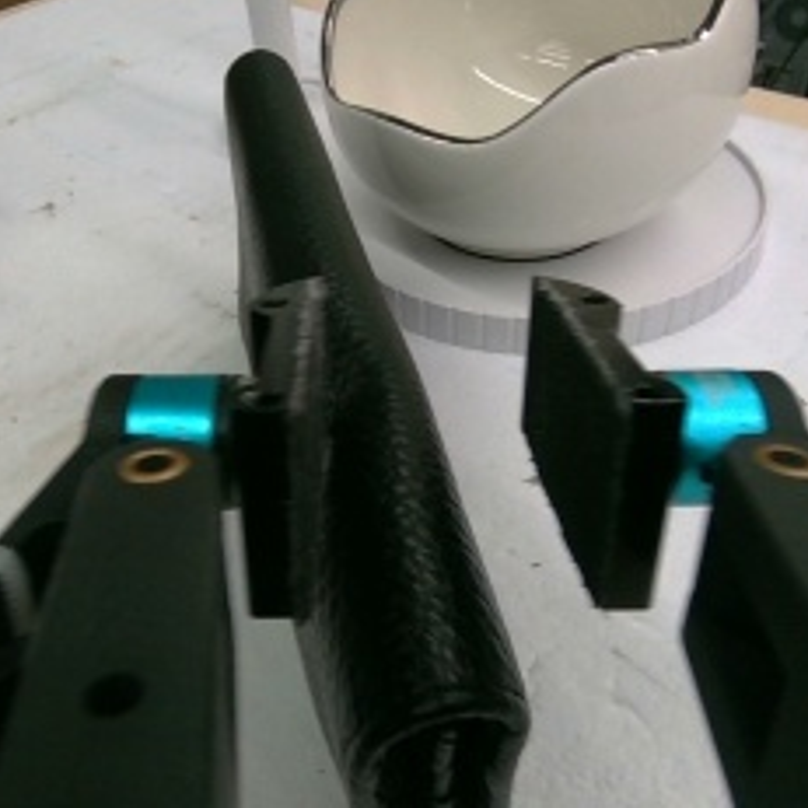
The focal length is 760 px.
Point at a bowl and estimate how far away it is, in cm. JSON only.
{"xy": [463, 40], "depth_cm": 28.6}
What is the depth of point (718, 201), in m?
0.28
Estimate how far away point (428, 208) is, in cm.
23.7
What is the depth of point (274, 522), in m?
0.08
